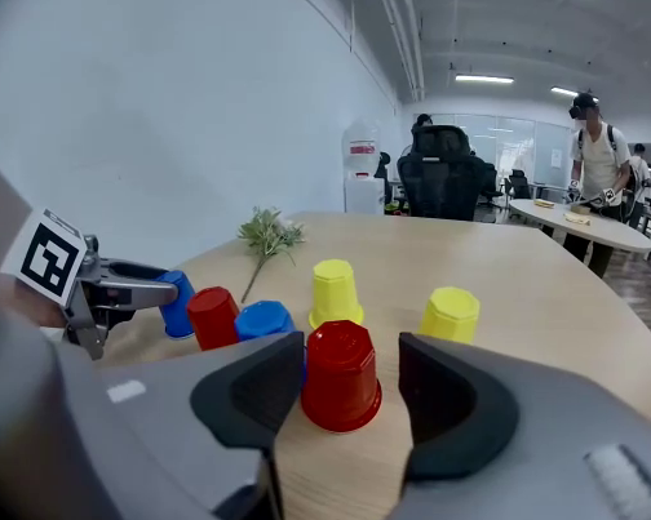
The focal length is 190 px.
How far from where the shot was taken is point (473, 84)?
2.681 m

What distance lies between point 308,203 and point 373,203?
2.075 feet

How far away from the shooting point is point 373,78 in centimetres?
183.2

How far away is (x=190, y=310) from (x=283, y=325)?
0.103 metres

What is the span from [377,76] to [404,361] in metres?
3.208

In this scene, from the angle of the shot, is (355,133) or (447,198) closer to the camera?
(447,198)

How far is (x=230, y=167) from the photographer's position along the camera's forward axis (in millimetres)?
664

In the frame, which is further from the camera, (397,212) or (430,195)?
(397,212)

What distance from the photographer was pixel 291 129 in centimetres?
89.9

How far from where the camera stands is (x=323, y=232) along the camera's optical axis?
1.980 ft

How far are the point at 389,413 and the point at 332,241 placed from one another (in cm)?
42.6

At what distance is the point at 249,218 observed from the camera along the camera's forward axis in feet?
2.610

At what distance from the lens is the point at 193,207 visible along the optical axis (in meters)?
0.576

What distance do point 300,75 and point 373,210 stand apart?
3.637ft

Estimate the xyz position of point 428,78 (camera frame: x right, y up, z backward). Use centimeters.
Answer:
(235.0, 431.3, -306.9)

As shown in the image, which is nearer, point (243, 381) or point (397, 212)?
point (243, 381)

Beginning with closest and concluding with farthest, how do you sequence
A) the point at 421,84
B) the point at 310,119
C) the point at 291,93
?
1. the point at 291,93
2. the point at 310,119
3. the point at 421,84

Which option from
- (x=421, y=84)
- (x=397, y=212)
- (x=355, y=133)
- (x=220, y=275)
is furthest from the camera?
(x=421, y=84)

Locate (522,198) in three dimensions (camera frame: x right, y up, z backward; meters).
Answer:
(4.093, 1.205, -2.750)

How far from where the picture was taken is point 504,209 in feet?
11.186

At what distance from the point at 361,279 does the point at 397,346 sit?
154mm

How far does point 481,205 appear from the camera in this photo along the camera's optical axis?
3.841m

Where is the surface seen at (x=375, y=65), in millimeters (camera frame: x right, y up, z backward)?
(596, 2592, -1803)
